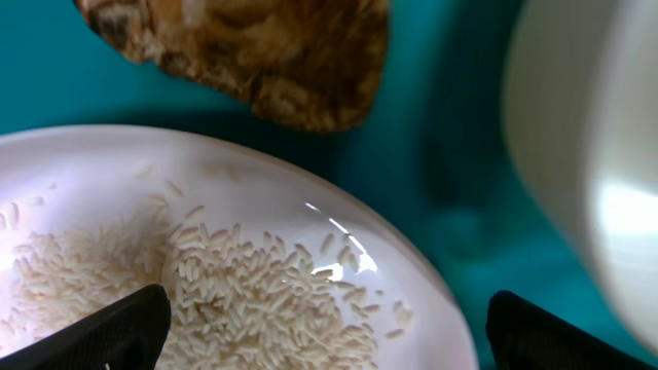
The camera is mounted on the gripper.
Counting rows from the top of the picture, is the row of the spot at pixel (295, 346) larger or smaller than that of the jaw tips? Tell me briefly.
The row number is larger for the spot at pixel (295, 346).

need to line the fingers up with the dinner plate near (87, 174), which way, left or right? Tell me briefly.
My answer: left.

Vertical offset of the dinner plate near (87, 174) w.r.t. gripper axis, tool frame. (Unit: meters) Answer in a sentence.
Go 0.035 meters up.

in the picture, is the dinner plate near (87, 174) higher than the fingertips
Yes.

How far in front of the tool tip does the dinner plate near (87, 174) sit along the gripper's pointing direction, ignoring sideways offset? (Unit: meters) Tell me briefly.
Something like 0.013 meters.

